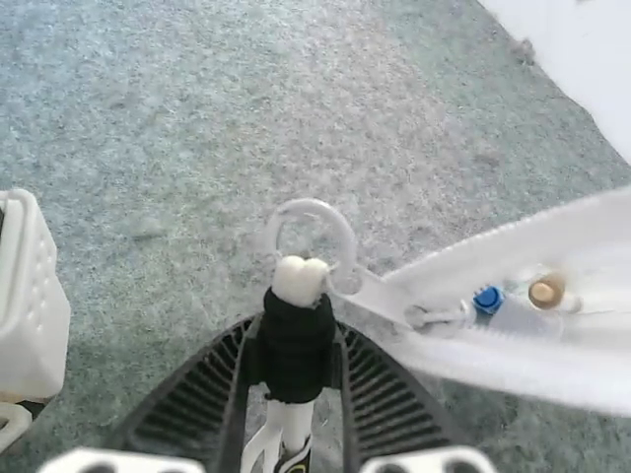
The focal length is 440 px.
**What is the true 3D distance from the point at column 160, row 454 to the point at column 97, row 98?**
The straight-line distance between the point at column 160, row 454 and the point at column 97, row 98 is 10.9in.

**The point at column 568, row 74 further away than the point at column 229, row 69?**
Yes.

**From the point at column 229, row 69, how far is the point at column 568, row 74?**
The segment joining the point at column 229, row 69 and the point at column 568, row 74 has a length of 14.5in.

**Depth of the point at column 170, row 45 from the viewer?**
By my estimate, the point at column 170, row 45 is 13.1in from the camera.

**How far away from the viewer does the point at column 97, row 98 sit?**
In this image, the depth of the point at column 97, row 98 is roughly 11.5in.

